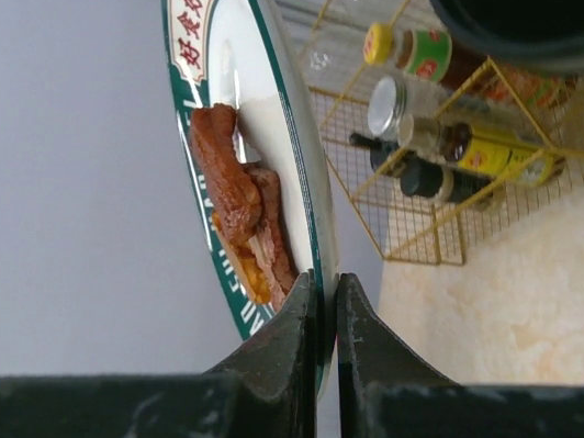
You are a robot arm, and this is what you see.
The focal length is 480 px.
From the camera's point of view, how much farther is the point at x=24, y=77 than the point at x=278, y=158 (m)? approximately 0.512 metres
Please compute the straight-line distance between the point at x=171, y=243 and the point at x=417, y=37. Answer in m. approximately 0.514 metres
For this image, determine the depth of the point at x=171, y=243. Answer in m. approximately 0.760 metres
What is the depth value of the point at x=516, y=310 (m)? approximately 0.485 metres
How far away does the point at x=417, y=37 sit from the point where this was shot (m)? approximately 0.375 metres
